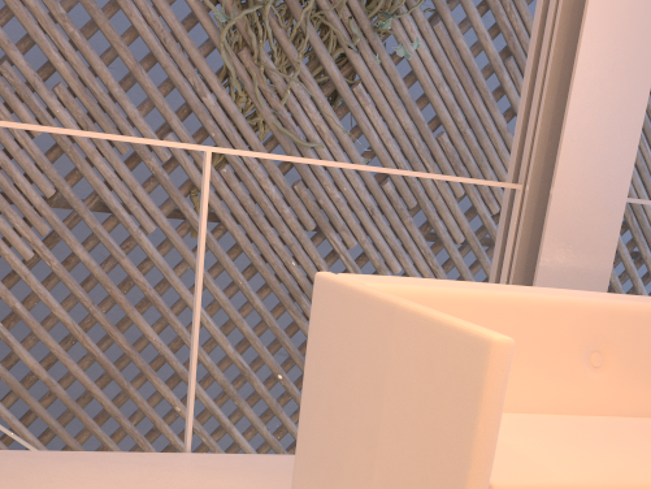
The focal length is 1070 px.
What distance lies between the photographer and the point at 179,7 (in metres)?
4.70

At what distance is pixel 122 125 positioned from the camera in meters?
3.19

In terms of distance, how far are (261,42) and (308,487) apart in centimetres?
207

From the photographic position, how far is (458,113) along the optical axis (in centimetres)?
368

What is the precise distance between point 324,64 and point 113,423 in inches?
79.1

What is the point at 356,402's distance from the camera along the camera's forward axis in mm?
1340

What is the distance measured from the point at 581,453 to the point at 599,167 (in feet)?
2.72

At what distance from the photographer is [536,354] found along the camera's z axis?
1.49 metres

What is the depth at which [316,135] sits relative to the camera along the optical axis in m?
3.46

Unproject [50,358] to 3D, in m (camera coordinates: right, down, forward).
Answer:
(-0.81, 0.32, 3.20)

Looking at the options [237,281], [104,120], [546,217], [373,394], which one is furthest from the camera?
[237,281]

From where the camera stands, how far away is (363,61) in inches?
138

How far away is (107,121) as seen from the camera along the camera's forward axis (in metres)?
3.17

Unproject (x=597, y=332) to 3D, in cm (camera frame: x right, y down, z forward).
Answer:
(38, 12, 153)

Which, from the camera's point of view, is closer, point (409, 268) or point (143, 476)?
point (143, 476)

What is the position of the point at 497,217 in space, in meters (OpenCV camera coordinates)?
(0.58, -0.07, 3.87)

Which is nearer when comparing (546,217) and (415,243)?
(546,217)

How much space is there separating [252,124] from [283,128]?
0.09 metres

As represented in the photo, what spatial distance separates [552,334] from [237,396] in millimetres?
2036

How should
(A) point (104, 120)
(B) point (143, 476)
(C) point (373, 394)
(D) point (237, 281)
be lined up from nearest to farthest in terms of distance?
(C) point (373, 394)
(B) point (143, 476)
(A) point (104, 120)
(D) point (237, 281)

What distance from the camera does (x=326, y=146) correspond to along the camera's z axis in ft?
11.5

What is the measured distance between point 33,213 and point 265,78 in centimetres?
77

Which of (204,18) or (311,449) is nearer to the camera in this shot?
(311,449)
